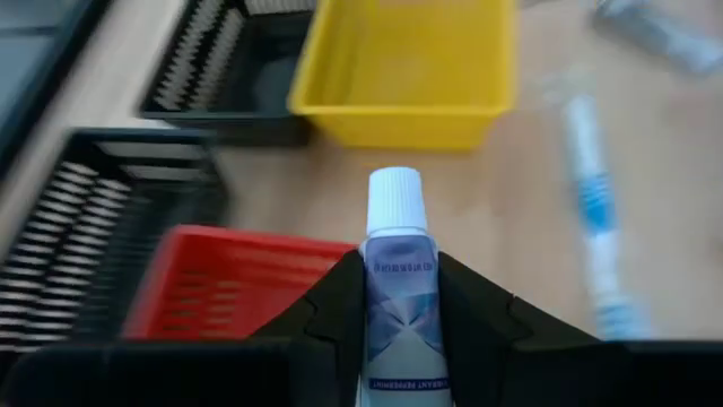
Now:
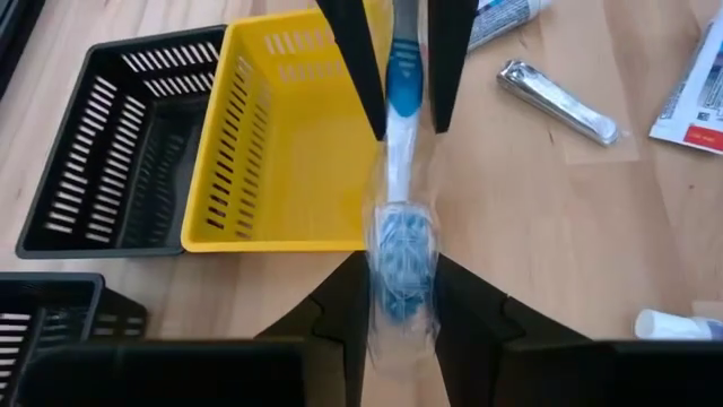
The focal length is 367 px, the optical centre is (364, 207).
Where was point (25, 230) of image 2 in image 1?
[141, 96]
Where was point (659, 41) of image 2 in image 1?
out of view
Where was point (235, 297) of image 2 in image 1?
[318, 186]
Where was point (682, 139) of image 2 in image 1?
out of view
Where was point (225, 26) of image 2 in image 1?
out of view
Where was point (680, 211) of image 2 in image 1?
out of view
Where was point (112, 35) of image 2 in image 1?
out of view
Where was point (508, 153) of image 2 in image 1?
[597, 77]
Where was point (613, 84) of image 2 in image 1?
[714, 20]
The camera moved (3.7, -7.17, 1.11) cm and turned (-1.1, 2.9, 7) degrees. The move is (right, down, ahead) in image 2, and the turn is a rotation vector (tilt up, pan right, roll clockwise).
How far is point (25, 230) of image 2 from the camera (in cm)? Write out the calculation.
Match in image 1: (141, 96)
Lens distortion: small
Corrected for the turn = (141, 96) rotated by (1.1, -2.9, -7) degrees = (100, 115)
Disparity in y = 115 - 230 = -115 px
Pixels from centre = 115 - 207 = -92 px
Depth = (focal length * move down - pixels from centre * move ahead) / disparity = (367 * (-7.17) - (-92) * 1.11) / (-115) = (-2631.39 - (-102.12)) / (-115) = -2529.27 / (-115) = 22.0 cm
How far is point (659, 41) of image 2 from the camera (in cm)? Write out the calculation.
Match in image 1: out of view, so can't triangulate
Depth by eye ~ 23.5 cm
